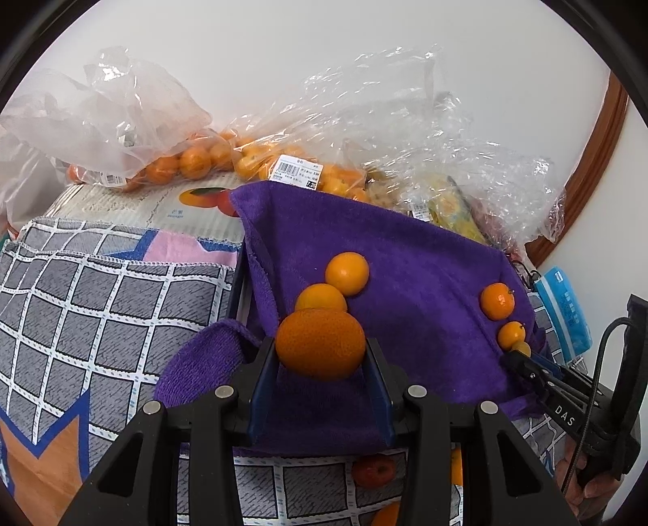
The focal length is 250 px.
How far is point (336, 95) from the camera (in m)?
0.222
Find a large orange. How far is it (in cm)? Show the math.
Location: (320, 344)
Edges: (275, 344), (365, 344)
Apparent size = 365 − 275 = 90 px
Actual size ≈ 3.8 cm
Depth = focal length × actual size / apparent size = 250 × 3.8 / 90 = 10.6 cm
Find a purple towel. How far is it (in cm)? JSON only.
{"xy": [419, 300], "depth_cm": 21.8}
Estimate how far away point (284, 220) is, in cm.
21.5
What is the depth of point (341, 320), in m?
0.106
